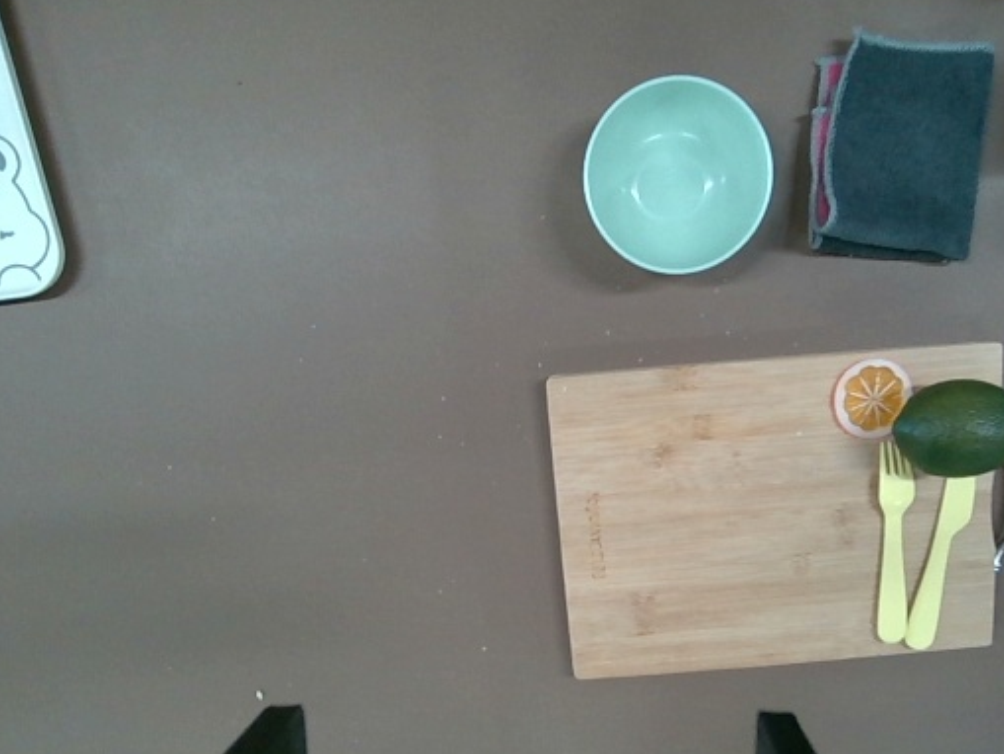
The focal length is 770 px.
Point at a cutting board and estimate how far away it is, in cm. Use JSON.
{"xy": [722, 518], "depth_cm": 57.0}
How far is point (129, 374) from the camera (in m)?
0.563
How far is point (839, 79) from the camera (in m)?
0.502
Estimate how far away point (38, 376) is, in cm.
56.3
